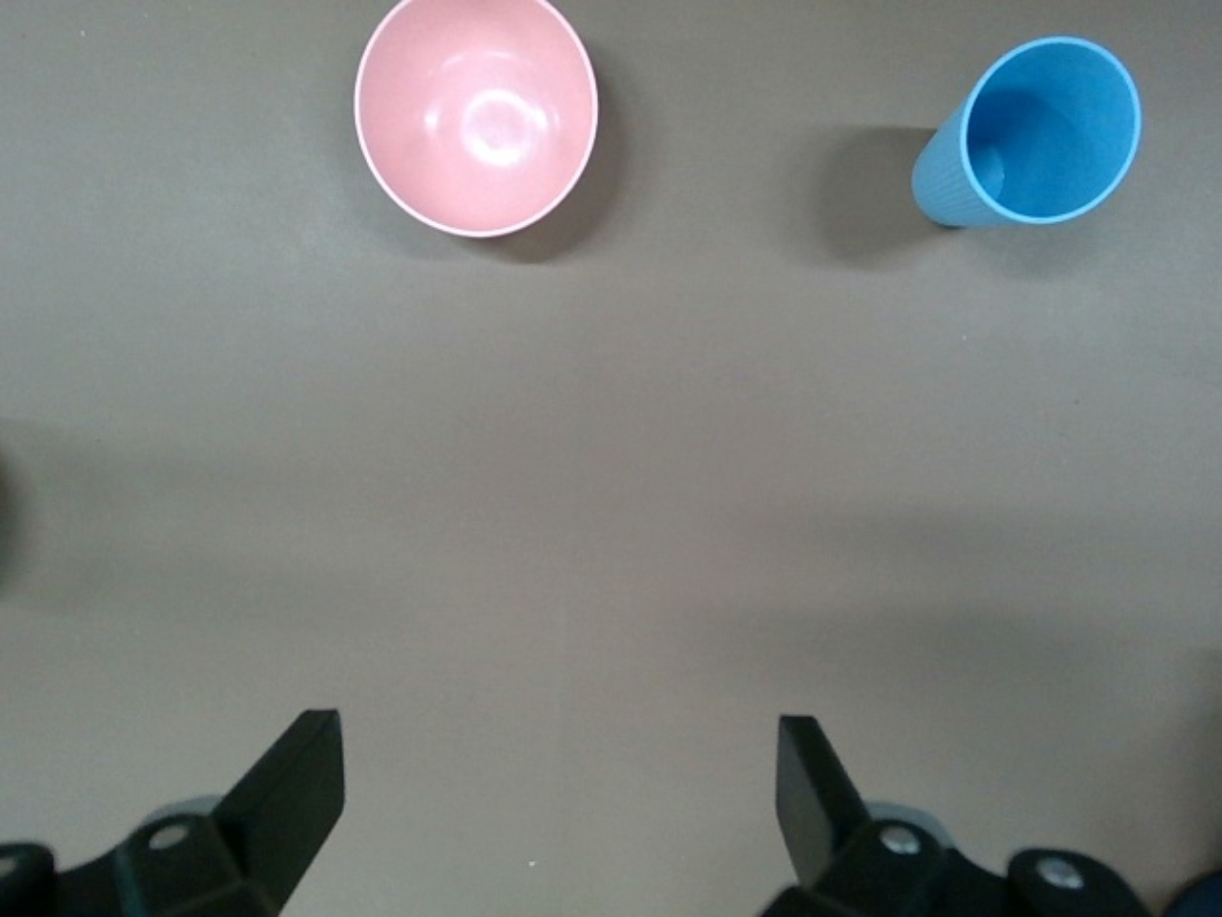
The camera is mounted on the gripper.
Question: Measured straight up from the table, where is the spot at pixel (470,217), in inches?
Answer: ~1.0 inches

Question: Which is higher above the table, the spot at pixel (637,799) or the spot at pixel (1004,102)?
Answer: the spot at pixel (1004,102)

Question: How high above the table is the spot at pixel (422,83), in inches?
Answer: ~0.8 inches

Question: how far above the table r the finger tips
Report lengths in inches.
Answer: ~12.9 inches

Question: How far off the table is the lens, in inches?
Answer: ~18.9 inches

